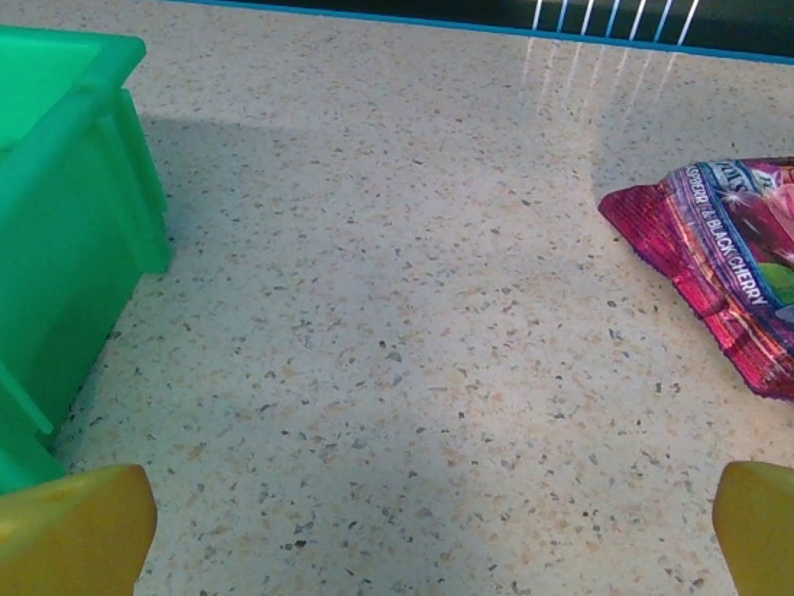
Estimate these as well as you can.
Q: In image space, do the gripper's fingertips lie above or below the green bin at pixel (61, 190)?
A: Below.
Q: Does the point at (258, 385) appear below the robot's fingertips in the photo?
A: No.
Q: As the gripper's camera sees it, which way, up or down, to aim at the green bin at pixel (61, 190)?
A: Up.
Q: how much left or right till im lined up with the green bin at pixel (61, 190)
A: 0.101 m to the left.
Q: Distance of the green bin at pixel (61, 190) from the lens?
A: 0.153 m.
